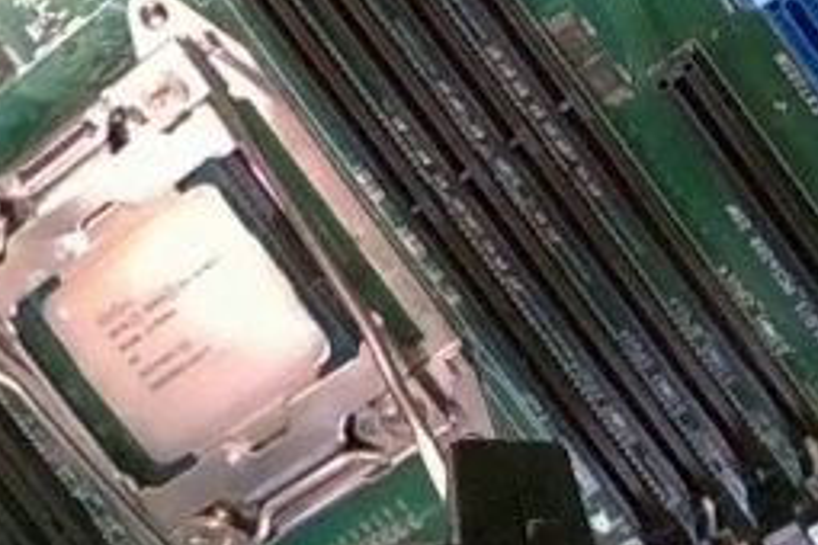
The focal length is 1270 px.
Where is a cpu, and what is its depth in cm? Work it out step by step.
Pixel: (168, 325)
Endpoints: (97, 236), (270, 426)
Apparent size = √((270 - 97)² + (426 - 236)²) = 257 px
Actual size ≈ 4.5 cm
Depth = focal length · actual size / apparent size = 1270 · 4.5 / 257 = 22.2 cm
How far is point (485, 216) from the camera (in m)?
0.211
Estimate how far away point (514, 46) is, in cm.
20.5
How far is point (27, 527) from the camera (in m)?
0.242
